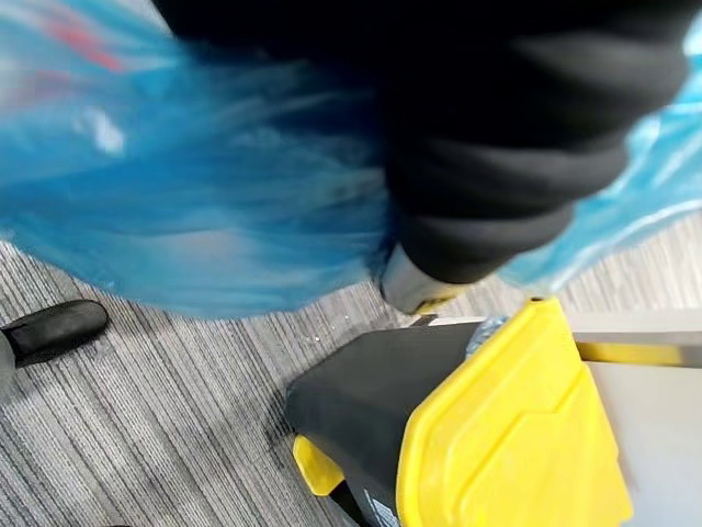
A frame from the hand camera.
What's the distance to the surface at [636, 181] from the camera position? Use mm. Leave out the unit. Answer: 87
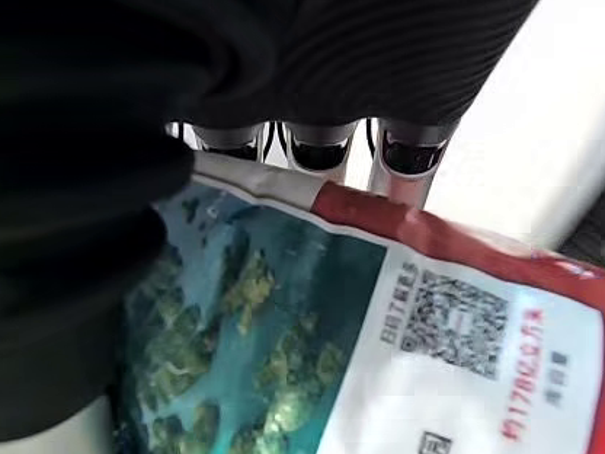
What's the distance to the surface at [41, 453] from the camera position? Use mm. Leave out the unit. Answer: 61
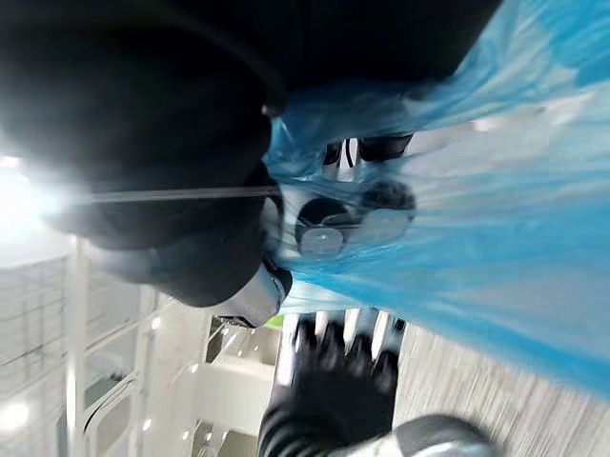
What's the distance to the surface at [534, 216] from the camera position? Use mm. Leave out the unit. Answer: 216
